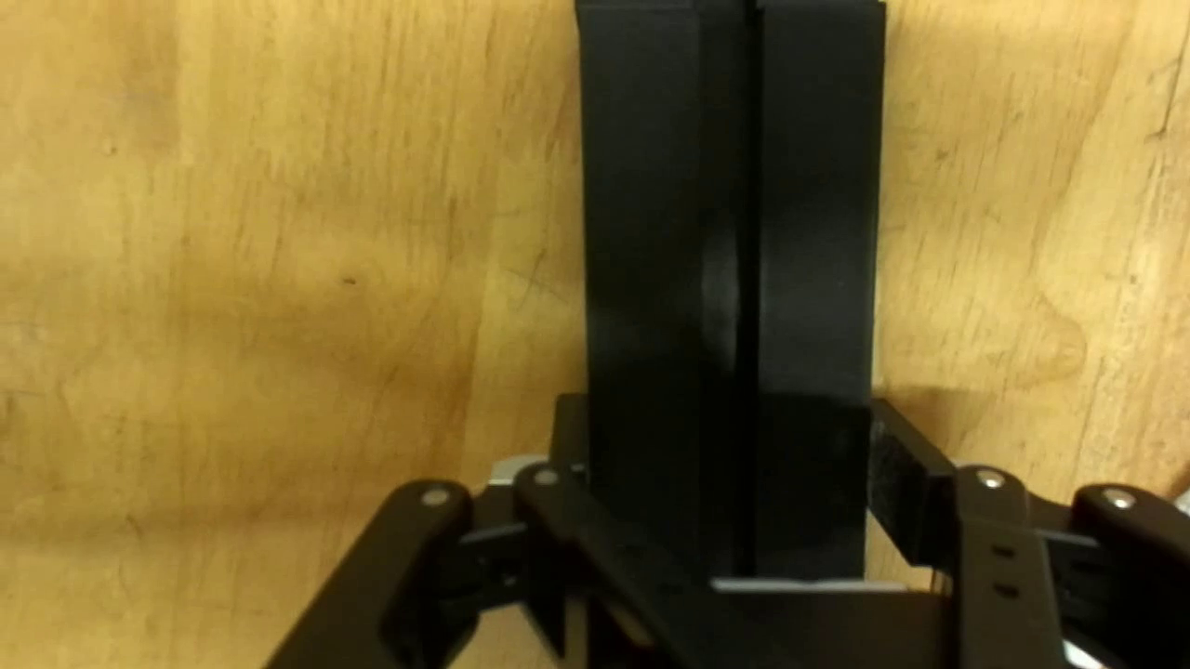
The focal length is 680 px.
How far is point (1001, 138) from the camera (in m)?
0.160
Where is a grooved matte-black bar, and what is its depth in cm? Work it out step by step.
Location: (824, 35)
Edge pixels: (758, 288), (872, 289)
Size in pixels = sqrt((872 - 758)**2 + (289 - 288)**2) = 114 px
Actual size ~ 2.3 cm
Distance from the camera = focal length * actual size / size in pixels = 680 * 2.3 / 114 = 13.7 cm
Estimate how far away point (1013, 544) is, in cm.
9.5
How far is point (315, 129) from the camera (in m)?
0.162
